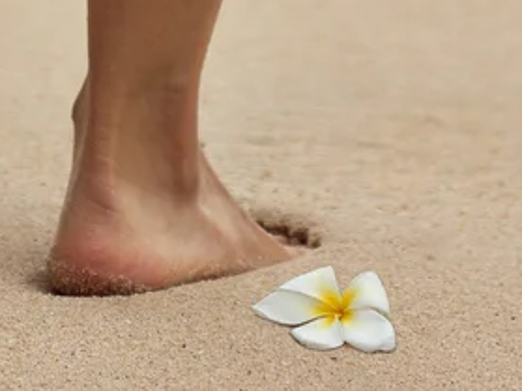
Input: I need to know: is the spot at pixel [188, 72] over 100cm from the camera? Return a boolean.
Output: true
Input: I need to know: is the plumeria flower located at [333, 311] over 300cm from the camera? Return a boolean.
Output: false
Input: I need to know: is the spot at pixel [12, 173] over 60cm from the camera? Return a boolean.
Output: true
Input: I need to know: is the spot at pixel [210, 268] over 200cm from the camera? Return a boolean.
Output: false
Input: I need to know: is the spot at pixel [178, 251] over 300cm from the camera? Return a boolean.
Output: false
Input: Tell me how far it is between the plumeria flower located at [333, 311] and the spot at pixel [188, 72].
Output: Estimated: 15.3cm.
